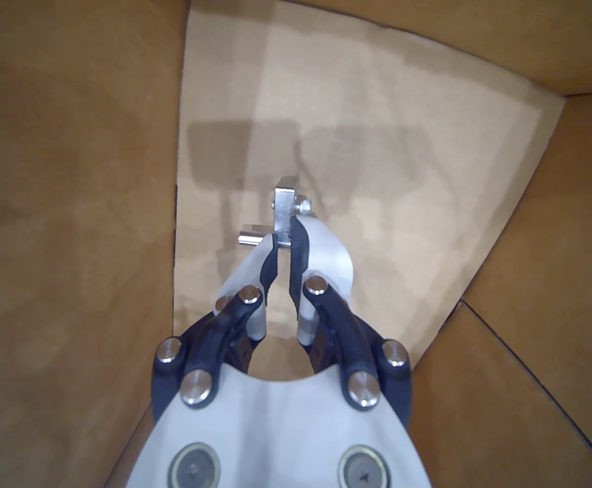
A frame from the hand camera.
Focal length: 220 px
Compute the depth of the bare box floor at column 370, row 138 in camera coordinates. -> 4.9 inches
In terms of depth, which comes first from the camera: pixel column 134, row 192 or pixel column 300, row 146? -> pixel column 134, row 192
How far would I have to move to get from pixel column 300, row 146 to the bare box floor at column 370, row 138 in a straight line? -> 1.6 inches
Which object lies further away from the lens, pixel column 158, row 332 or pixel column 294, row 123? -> pixel column 158, row 332
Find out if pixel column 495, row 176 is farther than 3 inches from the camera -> yes
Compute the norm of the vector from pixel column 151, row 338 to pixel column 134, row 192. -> 4.4 inches
